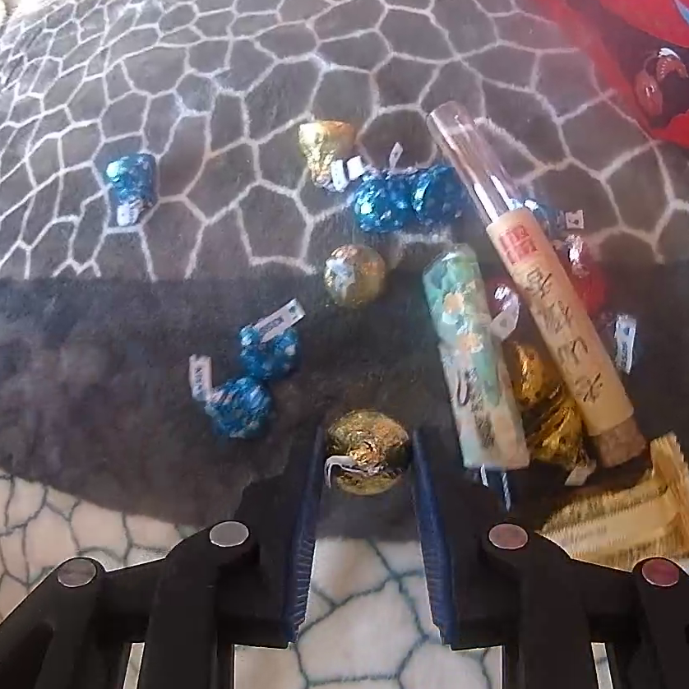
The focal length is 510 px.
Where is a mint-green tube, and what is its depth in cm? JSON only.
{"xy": [472, 355], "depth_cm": 14.1}
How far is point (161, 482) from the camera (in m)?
0.16
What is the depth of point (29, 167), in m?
0.23
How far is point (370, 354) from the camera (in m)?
0.17
